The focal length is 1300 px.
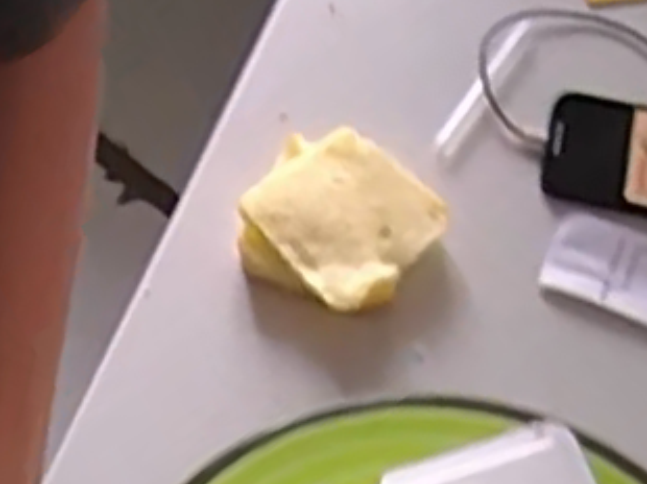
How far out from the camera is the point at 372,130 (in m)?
0.796

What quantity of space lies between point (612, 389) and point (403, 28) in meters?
0.262

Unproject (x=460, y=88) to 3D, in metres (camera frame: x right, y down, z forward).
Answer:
(0.083, -0.094, 0.801)

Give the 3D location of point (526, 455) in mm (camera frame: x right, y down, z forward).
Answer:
(87, 92, 558)

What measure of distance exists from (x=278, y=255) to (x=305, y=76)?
0.144 meters

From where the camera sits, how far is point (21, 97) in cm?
40.0

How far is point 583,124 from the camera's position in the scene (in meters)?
0.789

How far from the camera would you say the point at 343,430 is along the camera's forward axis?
1.866 ft

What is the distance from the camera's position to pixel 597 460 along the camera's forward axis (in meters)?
0.566

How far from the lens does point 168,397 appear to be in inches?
31.22

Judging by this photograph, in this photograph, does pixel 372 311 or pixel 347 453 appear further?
pixel 372 311

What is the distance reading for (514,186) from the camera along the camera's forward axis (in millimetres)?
780

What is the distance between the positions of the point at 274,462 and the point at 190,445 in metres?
0.229

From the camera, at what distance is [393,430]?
1.862ft

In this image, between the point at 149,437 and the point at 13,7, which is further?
the point at 149,437

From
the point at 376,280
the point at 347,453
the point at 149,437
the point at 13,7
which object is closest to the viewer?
the point at 13,7

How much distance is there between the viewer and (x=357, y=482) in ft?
1.829

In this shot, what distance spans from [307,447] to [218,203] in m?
0.262

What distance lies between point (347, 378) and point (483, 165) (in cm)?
16.1

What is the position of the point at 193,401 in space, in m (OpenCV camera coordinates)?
(-0.080, 0.098, 0.789)

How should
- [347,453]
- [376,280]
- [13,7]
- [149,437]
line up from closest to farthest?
1. [13,7]
2. [347,453]
3. [376,280]
4. [149,437]

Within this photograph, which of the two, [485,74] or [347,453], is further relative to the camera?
[485,74]

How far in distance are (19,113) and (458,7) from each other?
1.566 ft
